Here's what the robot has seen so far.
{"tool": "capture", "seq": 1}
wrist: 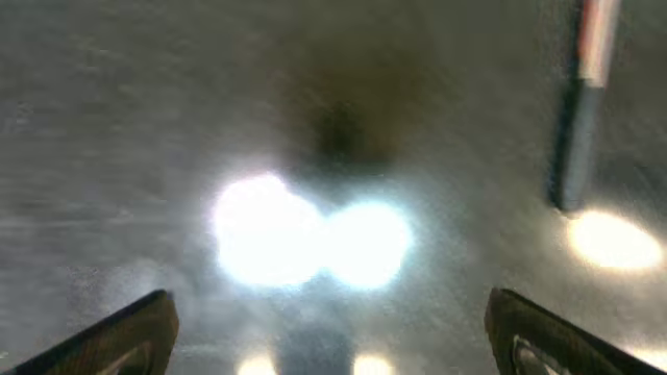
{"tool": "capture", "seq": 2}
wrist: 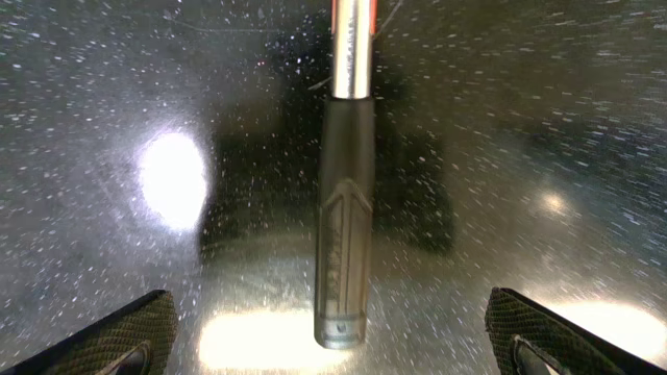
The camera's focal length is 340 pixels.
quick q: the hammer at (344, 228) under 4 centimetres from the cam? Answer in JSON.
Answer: {"estimate": false}
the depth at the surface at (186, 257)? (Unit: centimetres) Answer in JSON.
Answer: {"estimate_cm": 11.1}
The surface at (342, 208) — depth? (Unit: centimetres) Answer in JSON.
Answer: {"estimate_cm": 9.9}
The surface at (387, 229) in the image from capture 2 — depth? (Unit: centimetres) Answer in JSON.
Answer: {"estimate_cm": 11.0}
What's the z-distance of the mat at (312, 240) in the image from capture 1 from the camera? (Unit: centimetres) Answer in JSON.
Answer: {"estimate_cm": 22.9}
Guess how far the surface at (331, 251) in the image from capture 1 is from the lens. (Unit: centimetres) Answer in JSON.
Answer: {"estimate_cm": 23.0}
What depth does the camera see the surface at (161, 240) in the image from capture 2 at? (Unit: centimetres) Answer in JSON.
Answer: {"estimate_cm": 10.8}
